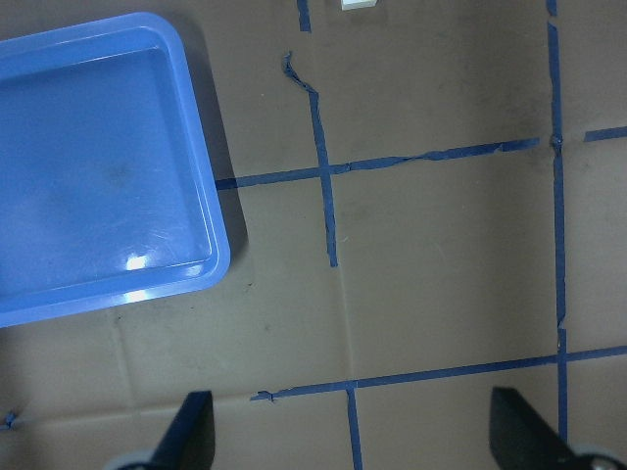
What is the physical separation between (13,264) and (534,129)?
1.831 ft

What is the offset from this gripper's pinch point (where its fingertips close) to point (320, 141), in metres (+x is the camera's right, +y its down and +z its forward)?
(-0.006, -0.152, 0.299)

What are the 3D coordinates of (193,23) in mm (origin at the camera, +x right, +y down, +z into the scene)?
(-117, -203, 437)

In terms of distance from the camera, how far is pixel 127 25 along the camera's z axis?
1.333 feet

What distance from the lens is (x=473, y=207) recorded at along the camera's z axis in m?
0.472

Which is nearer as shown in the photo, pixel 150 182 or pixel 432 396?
pixel 150 182

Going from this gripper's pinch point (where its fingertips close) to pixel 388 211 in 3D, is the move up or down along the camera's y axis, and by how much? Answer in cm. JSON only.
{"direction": "up", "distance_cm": 8.2}

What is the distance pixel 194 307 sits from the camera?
19.39 inches

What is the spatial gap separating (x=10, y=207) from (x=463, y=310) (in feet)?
1.608

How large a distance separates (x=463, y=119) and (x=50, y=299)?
0.460 meters

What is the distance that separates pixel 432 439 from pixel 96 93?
518 mm

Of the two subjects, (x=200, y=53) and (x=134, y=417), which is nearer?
(x=200, y=53)

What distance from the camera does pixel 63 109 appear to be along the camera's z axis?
0.452 m

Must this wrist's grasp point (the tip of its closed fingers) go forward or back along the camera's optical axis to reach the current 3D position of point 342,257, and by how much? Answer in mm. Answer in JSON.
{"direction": "forward", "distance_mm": 322}

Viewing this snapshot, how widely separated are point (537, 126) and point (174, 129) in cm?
36.3

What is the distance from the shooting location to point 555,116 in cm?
45.4

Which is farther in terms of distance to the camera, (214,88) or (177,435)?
(214,88)

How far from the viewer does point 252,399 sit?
0.513 m

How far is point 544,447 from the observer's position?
111 millimetres

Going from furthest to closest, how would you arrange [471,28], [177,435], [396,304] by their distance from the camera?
[396,304] > [471,28] > [177,435]

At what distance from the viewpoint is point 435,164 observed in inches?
18.25

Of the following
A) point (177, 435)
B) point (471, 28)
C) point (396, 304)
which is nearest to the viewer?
point (177, 435)

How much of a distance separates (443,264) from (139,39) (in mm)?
373

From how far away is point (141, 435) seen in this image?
1.713 feet

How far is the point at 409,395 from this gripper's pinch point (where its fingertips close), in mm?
385

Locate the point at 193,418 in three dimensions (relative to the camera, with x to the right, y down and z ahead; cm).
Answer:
(-3.4, 5.1, 12.6)

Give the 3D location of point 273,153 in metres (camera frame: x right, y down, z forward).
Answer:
(-0.042, -0.083, 0.461)
